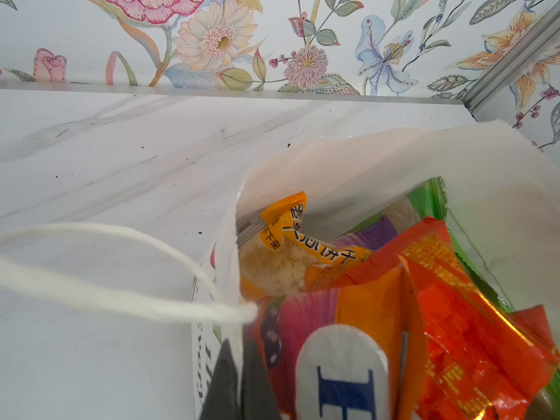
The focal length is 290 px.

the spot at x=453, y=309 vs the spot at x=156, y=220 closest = the spot at x=453, y=309
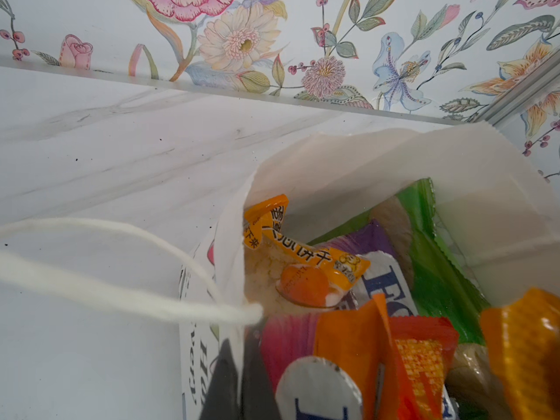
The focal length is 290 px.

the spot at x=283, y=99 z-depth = 59.6 cm
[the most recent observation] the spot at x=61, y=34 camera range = 39.8 cm
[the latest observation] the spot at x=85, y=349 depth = 27.7 cm
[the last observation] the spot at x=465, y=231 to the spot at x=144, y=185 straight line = 35.0 cm
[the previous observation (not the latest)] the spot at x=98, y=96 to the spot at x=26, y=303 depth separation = 14.8 cm
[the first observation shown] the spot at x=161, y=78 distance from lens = 49.1 cm
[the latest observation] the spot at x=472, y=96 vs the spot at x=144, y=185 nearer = the spot at x=144, y=185
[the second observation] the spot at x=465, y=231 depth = 21.1 cm
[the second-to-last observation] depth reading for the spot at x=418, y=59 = 65.7 cm
